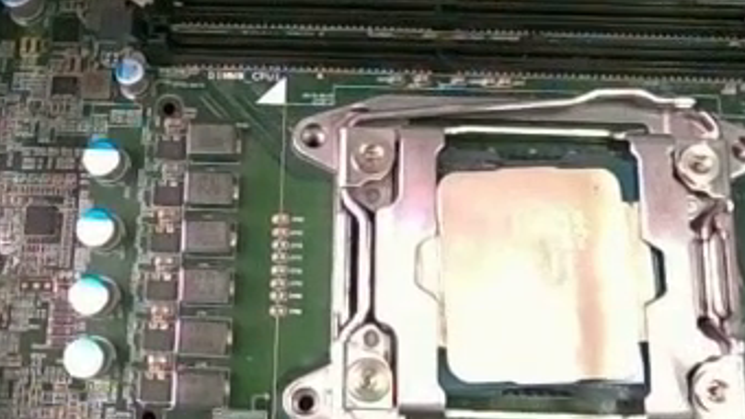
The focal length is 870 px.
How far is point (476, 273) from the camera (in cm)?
17.6
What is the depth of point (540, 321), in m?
0.173
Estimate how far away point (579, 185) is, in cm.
17.9
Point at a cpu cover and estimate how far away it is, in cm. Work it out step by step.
Pixel: (406, 268)
Endpoints: (331, 290), (739, 275)
Size in the image = sqrt((739 - 331)**2 + (290 - 275)**2) = 408 px
Physical size ~ 8.3 cm
Distance from the camera = focal length * physical size / size in the image = 870 * 8.3 / 408 = 17.7 cm
